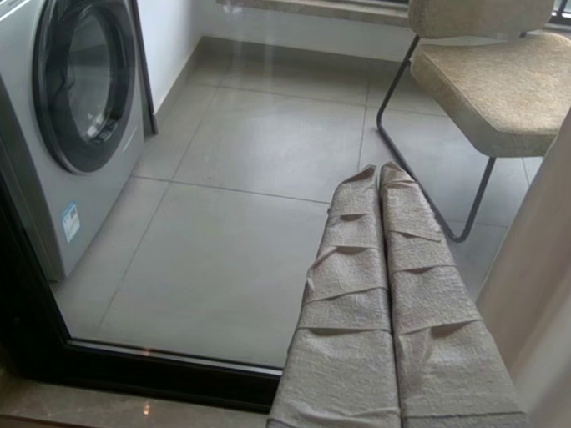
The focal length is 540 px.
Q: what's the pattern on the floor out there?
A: large square tiles with thin joint lines
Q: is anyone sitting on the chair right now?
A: no, it's empty
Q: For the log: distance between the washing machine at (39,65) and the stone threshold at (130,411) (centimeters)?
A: 67.9 cm
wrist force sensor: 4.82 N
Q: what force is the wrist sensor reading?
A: 4.82 N
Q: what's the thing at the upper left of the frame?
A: It's a front-loading washing machine.
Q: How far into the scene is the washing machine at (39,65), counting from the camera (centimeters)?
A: 102.5 cm
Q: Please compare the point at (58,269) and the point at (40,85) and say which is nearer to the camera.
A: the point at (40,85)
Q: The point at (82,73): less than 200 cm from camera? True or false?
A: true
